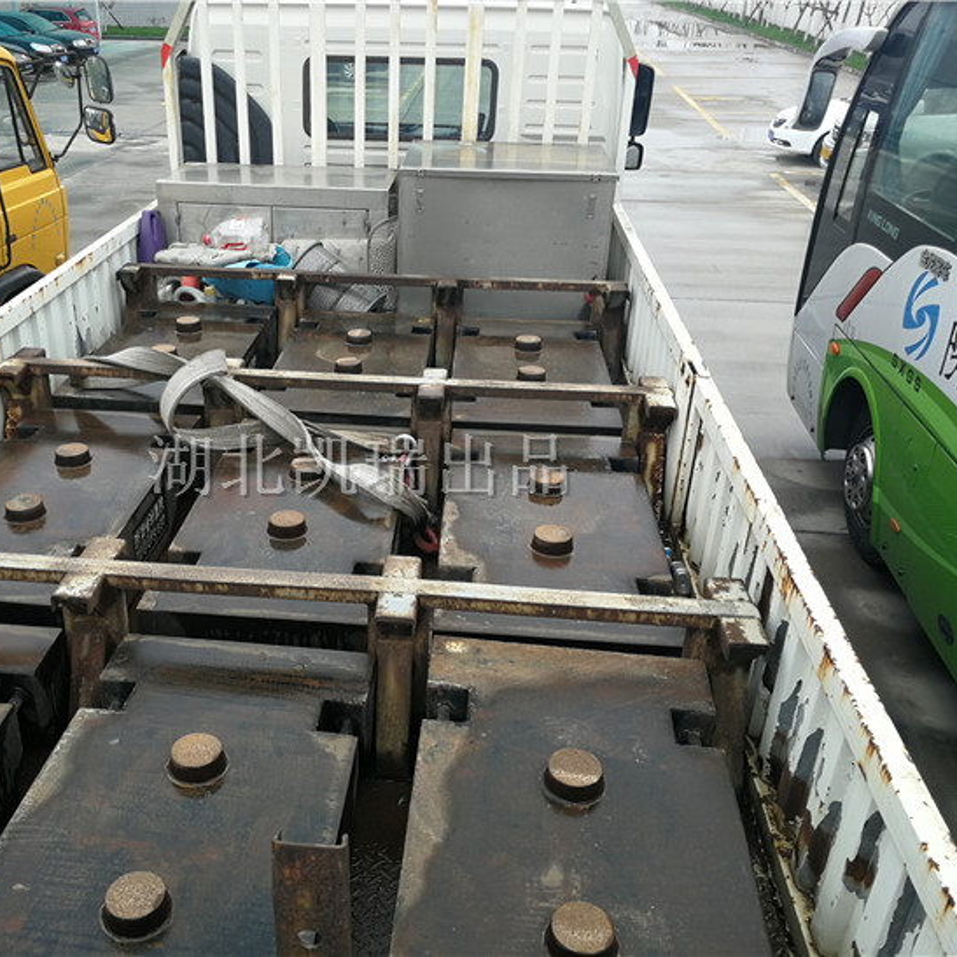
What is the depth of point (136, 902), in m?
1.55
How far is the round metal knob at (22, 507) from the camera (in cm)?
273.5
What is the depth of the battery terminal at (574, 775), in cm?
167.3
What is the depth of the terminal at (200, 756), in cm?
171.2
